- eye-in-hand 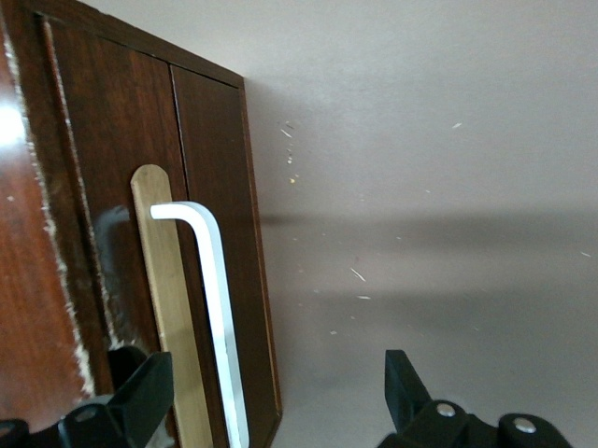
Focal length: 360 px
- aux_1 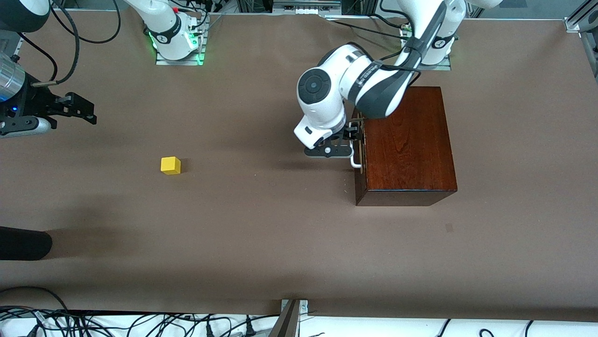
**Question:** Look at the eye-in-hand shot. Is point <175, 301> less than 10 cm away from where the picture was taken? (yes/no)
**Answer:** No

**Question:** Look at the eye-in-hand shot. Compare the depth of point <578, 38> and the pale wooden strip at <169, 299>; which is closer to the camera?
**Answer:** The pale wooden strip at <169, 299>

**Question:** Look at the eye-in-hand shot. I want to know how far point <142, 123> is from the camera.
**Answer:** 18.1 cm

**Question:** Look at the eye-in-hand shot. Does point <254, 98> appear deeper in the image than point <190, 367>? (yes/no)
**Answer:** Yes

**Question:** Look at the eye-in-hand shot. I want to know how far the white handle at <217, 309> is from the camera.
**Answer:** 18.5 cm

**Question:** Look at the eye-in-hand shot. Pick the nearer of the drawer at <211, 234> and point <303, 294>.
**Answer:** The drawer at <211, 234>

